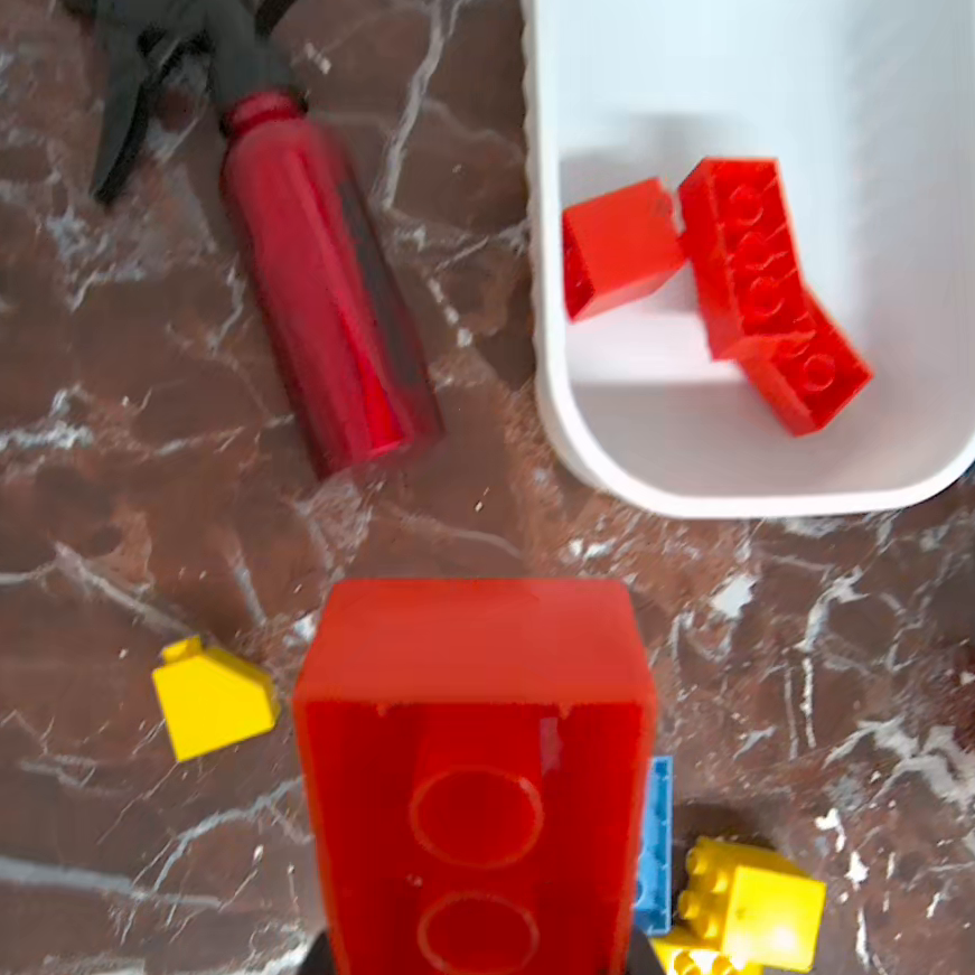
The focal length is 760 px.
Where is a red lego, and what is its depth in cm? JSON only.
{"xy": [475, 700], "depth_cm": 6.4}
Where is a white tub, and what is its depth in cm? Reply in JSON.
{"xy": [758, 13], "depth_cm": 31.6}
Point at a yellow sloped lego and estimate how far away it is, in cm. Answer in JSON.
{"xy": [213, 691], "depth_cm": 24.6}
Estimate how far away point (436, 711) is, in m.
0.067
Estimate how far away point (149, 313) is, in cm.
27.4
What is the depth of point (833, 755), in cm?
32.3
